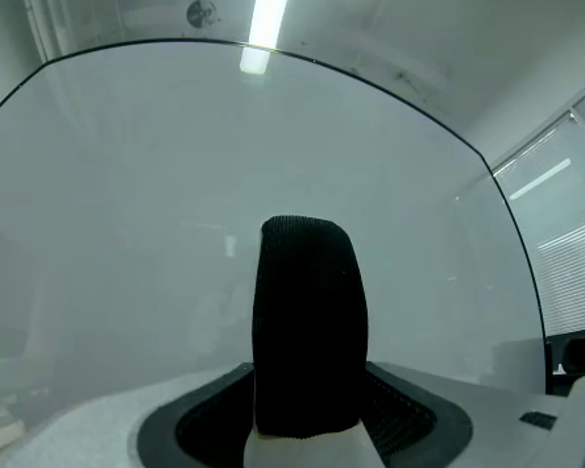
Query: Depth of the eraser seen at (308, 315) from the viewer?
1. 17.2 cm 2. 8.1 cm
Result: 2
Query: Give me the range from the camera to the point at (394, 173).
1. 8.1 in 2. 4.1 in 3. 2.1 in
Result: 1
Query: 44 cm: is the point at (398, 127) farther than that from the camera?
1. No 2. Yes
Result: 1
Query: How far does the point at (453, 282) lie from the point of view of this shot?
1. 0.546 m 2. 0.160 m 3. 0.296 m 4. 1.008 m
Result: 2
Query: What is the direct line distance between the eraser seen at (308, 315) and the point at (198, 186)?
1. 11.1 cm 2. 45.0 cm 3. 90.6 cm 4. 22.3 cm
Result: 1
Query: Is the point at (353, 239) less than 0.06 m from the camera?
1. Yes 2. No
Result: 2
